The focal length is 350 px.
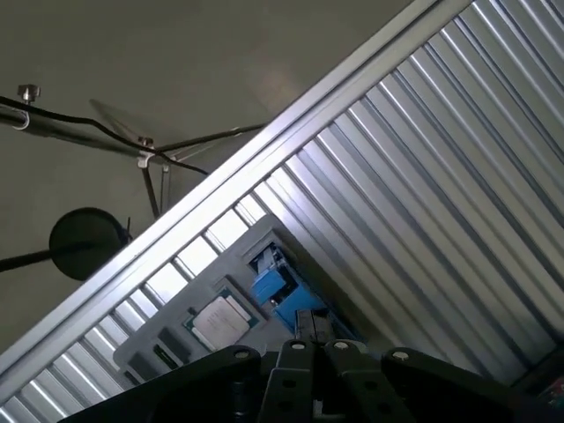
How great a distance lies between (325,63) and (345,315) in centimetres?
97.5

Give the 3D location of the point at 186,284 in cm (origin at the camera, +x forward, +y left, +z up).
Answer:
(33.8, 9.2, -6.6)

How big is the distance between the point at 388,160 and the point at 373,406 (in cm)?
28.9

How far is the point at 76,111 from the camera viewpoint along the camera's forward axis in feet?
3.705

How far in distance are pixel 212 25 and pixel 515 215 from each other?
109.6 cm

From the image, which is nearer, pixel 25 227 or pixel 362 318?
pixel 362 318

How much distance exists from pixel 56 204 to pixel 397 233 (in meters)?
1.144

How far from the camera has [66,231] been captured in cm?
108.6

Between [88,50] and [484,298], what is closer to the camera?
[484,298]

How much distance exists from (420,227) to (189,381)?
29.9cm

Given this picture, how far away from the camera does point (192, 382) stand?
0.326 feet

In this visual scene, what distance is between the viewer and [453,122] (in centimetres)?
34.4

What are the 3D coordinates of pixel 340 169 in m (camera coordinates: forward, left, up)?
(0.341, -0.058, 0.046)

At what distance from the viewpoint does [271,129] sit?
0.335 meters

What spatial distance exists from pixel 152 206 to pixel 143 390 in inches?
42.36

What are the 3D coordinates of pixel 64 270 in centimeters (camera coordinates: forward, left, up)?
(108.1, 67.7, -17.1)

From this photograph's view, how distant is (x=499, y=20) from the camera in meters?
0.342

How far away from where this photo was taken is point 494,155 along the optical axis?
1.136 feet

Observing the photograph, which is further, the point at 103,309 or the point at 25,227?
the point at 25,227

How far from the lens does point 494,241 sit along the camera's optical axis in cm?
34.9

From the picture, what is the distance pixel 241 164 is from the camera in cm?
33.6
